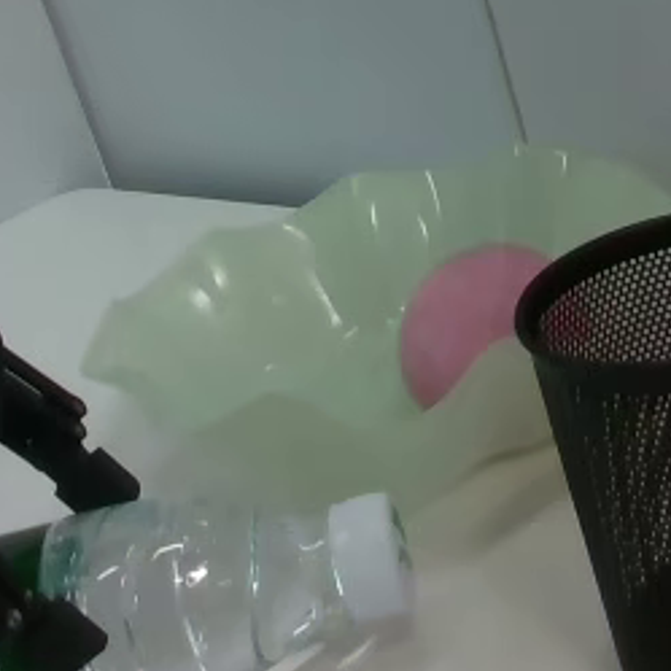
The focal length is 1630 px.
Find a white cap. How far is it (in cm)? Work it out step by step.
Location: (370, 559)
Endpoints: (356, 500), (384, 621)
Size in the image = √((384 − 356)² + (621 − 500)²) = 124 px
Real size ≈ 3.3 cm
Distance = focal length × real size / size in the image = 1630 × 3.3 / 124 = 43.4 cm
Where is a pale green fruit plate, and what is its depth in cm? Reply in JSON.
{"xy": [257, 351], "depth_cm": 64.7}
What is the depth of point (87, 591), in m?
0.445
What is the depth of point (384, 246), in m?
0.674
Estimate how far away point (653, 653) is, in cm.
38.9
